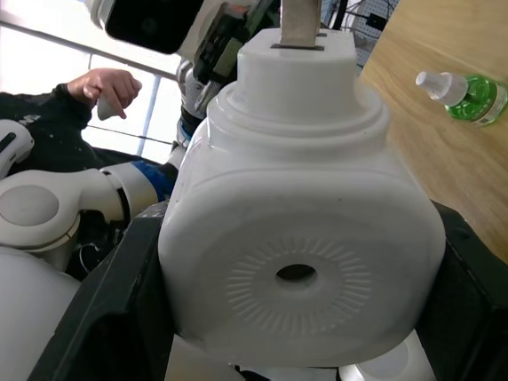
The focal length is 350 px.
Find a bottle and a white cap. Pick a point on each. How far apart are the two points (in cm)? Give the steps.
Bottle: at (474, 99), depth ≈ 32.1 cm
White cap: at (447, 88), depth ≈ 31.6 cm
Offset in the image plane ≈ 3.0 cm
Depth offset = 32.1 − 31.6 = 0.5 cm
Total distance = √(offset in the image plane² + depth offset²) = √(3.0² + 0.5²) = 3.0 cm
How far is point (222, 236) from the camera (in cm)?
6.2
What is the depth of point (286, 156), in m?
0.062
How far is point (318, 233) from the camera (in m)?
0.063
